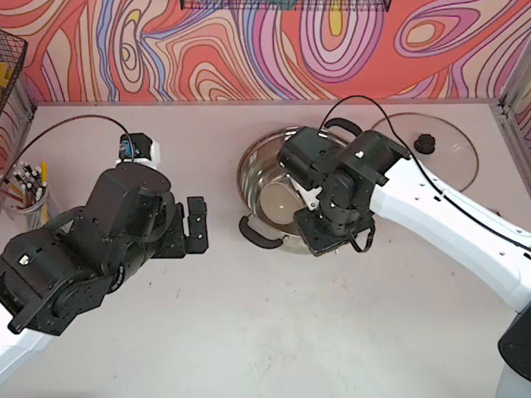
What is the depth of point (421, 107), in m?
1.23
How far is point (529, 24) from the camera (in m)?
1.11
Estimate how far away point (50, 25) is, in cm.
109.2
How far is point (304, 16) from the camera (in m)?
1.09
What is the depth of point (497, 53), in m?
1.17
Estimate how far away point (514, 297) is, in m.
0.47
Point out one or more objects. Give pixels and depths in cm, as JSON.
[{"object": "clear pen holder cup", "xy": [23, 185], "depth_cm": 86.1}]
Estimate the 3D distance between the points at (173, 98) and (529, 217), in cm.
83.7
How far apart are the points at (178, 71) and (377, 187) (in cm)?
75.5
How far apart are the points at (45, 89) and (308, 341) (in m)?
0.84
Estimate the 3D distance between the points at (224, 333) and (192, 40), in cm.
62.5
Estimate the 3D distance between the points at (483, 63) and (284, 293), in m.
0.73
